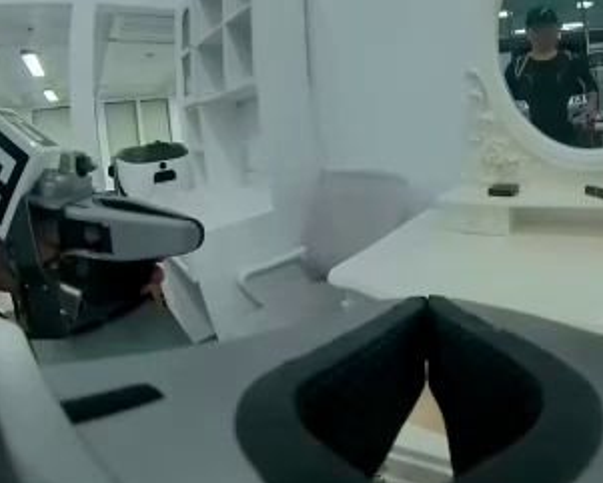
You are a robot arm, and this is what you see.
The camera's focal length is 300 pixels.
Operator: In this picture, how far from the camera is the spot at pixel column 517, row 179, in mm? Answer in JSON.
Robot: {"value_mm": 603}
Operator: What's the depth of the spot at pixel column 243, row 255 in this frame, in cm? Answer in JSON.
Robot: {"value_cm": 119.7}
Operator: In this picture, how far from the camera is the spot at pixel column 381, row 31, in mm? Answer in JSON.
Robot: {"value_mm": 800}
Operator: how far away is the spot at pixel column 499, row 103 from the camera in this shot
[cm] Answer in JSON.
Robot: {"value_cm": 56.1}
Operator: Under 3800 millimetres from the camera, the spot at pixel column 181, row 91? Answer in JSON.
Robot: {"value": true}
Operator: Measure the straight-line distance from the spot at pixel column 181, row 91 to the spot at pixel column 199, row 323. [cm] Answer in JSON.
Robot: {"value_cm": 131.0}
